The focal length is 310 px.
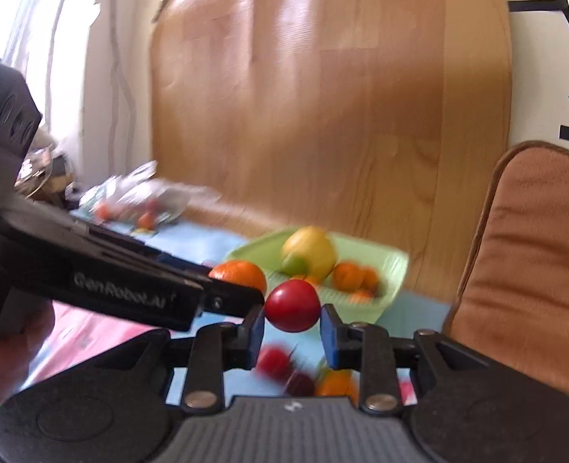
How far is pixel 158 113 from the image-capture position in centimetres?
66.7

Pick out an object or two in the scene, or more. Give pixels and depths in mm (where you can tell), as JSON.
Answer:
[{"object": "bowl", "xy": [388, 296]}, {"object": "red tomato", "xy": [292, 305], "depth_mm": 136}]

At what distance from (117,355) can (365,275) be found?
315 mm

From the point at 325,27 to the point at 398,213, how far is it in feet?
0.962

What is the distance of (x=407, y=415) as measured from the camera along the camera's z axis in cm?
5.0

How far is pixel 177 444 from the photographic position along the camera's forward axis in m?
0.043

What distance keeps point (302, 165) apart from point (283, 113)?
0.294 feet

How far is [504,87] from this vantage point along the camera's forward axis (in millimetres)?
256

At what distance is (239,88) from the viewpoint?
50.3 cm

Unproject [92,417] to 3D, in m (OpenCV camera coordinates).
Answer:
(-0.039, 0.037, 0.044)

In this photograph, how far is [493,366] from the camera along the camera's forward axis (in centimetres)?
5.8

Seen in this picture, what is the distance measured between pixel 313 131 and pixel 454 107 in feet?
0.685

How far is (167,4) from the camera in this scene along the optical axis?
0.566 metres

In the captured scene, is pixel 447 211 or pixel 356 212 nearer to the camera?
pixel 447 211

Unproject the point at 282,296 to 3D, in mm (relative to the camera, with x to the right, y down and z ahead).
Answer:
(-1, 30, 138)

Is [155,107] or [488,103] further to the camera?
[155,107]

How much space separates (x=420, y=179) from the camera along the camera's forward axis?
0.371 m

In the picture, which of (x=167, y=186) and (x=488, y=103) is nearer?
(x=488, y=103)
